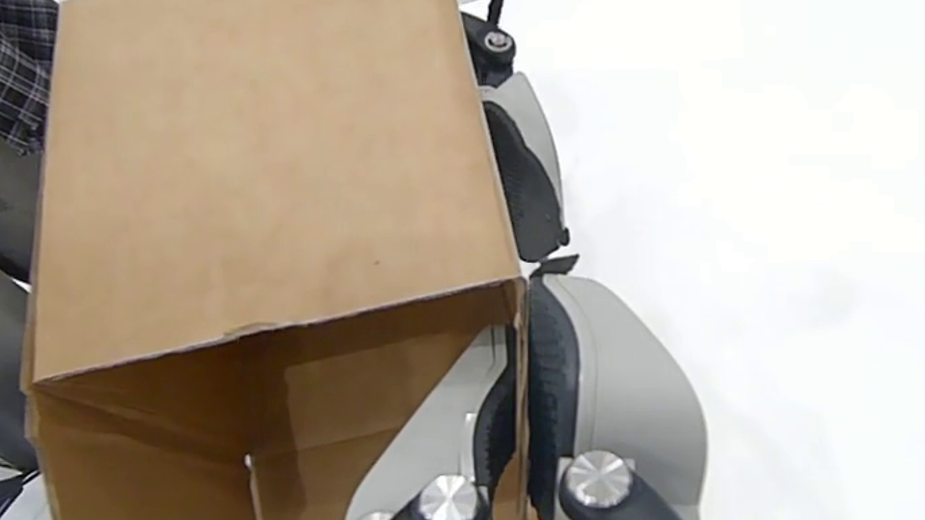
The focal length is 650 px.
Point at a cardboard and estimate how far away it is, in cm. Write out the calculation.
Position in the image: (275, 228)
Opposite edges: (29, 326), (507, 217)
Size in the image = √((507 - 29)² + (326 - 217)²) = 490 px
Real size ≈ 8.3 cm
Distance from the camera = focal length · real size / size in the image = 650 · 8.3 / 490 = 11.0 cm
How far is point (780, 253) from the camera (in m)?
0.346
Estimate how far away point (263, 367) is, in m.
0.176
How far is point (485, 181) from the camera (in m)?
0.112
